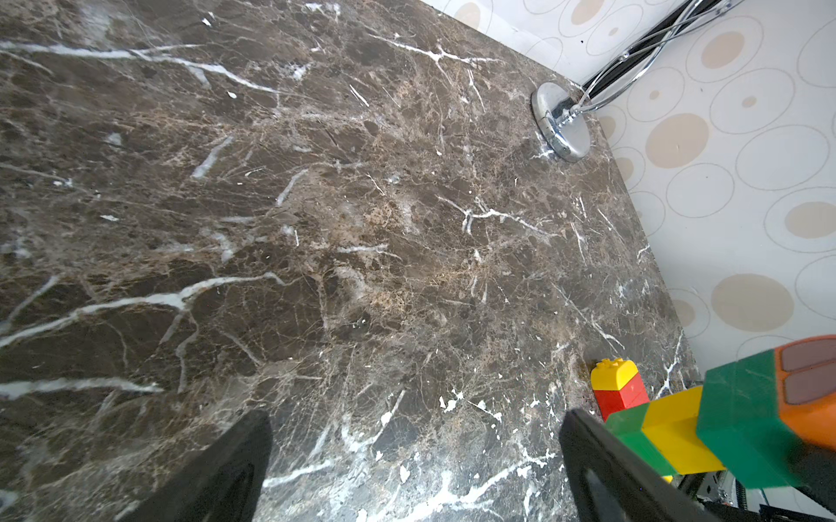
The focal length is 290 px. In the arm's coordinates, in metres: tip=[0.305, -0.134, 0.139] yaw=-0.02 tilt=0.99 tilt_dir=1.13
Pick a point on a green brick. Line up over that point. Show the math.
Green brick: pixel (743, 420)
Going straight down, the gripper lands at: (313, 410)
Offset right in the image ≈ 0.177 m
Offset up in the image ≈ -0.003 m
Image right, in the arm's axes = (cos(yaw), sin(yaw)) = (cos(-0.02), sin(-0.02)) = (1.000, -0.020)
Image up, in the arm's axes = (-sin(yaw), cos(yaw)) = (0.020, 1.000)
Move = offset right × image right + offset up × image up = 0.177 × (1.000, -0.020) + (-0.003) × (0.020, 1.000) = (0.177, -0.007) m
Goal = tip + move = (0.305, -0.134) + (0.177, -0.007) = (0.482, -0.141) m
Length of the move = √(0.177² + (-0.007)²) = 0.177 m
Already lined up (within 0.02 m)? 0.177 ≥ 0.02, so no
